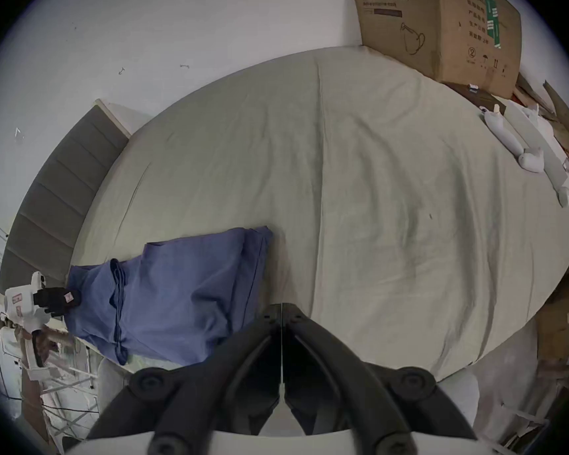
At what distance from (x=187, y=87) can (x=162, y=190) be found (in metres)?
0.842

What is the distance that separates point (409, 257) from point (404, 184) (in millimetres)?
97

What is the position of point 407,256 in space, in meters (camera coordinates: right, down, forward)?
(0.128, 0.030, 0.168)

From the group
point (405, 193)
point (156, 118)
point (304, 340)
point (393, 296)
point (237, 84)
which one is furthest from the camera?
point (156, 118)

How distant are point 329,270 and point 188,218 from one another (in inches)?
9.03

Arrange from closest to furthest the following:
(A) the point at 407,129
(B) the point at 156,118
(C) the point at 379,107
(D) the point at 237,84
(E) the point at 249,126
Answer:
(A) the point at 407,129 < (C) the point at 379,107 < (E) the point at 249,126 < (D) the point at 237,84 < (B) the point at 156,118

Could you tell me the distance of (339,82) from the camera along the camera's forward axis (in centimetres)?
37.8

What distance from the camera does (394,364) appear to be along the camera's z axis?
0.410ft

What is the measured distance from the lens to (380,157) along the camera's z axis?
9.21 inches

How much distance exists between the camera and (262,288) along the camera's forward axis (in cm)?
19.5

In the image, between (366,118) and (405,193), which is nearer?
(405,193)

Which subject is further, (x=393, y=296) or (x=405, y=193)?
(x=405, y=193)

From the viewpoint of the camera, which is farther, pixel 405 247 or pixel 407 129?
pixel 407 129

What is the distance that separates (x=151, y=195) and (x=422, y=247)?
0.498 meters

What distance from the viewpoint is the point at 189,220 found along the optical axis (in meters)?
0.276

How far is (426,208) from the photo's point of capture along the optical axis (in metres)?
0.184

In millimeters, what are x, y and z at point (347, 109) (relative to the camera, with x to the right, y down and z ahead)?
(123, -230, 308)

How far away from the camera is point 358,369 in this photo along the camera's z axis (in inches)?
1.96

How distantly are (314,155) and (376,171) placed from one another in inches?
3.66

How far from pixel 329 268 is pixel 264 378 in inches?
5.31

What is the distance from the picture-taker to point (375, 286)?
0.165m

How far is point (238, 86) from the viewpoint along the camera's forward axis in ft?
1.804

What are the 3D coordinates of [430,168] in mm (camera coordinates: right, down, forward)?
(207, -84, 205)
